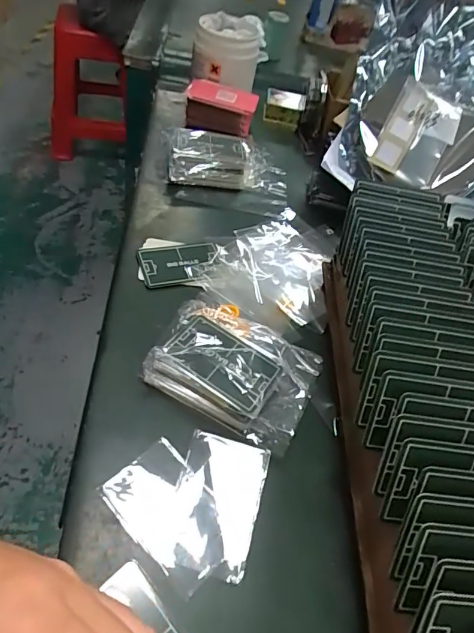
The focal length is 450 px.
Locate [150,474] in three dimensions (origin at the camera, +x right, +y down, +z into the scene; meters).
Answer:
(-0.060, 0.108, 0.306)

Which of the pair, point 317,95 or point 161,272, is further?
point 317,95

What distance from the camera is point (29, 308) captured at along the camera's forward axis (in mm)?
1307

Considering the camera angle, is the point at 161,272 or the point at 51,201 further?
the point at 51,201

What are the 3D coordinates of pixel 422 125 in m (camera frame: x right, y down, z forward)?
(0.225, -0.233, 0.543)

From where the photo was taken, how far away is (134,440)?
0.323m

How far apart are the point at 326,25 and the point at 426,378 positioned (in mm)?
837

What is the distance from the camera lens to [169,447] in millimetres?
319

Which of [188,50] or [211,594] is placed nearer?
[211,594]

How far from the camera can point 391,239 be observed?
35.4 centimetres

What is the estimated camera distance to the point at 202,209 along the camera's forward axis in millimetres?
512

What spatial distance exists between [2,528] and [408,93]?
1.067 meters

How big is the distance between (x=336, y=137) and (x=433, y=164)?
5.28 inches

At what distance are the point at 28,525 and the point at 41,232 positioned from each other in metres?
0.976

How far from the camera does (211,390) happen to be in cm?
33.7

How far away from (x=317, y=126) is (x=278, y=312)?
38.0cm

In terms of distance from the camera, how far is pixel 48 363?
123.1 centimetres

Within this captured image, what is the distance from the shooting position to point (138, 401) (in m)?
0.343

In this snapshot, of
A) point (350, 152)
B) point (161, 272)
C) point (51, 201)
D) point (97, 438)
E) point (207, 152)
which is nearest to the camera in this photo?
point (97, 438)

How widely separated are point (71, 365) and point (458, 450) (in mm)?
1163

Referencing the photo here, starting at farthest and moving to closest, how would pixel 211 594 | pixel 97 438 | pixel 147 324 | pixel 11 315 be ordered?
pixel 11 315 → pixel 147 324 → pixel 97 438 → pixel 211 594

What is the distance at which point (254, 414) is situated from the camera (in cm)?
33.6

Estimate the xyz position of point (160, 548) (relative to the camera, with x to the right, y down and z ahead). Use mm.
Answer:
(-48, 145, 280)
